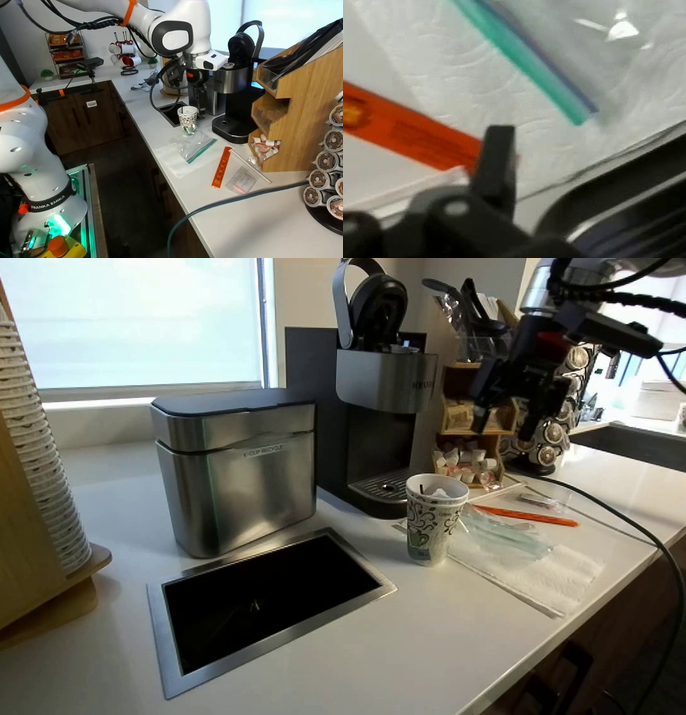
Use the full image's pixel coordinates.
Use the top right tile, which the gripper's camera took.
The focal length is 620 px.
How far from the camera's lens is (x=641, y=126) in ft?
1.180

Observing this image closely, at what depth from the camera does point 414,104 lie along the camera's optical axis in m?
0.341

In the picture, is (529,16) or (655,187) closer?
(529,16)

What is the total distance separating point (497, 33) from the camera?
30.5 cm

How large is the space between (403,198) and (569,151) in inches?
3.97

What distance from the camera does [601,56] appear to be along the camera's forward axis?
0.335 meters

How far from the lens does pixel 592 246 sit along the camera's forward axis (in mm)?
355

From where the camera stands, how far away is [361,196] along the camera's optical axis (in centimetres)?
36.6

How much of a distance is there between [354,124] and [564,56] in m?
0.119

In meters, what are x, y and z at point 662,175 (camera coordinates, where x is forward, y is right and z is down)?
(0.350, 0.085, 0.027)

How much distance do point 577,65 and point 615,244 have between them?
0.106m

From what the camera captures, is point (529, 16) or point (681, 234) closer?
point (529, 16)

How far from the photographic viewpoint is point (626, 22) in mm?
328

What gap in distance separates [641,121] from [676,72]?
0.036m

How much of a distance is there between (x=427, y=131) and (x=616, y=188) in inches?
4.49

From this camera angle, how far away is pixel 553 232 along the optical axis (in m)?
0.368

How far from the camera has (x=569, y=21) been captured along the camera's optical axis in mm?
324

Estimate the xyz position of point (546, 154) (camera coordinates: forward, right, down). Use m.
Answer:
(0.363, 0.019, 0.015)

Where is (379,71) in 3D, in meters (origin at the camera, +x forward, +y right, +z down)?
(0.330, -0.071, -0.030)
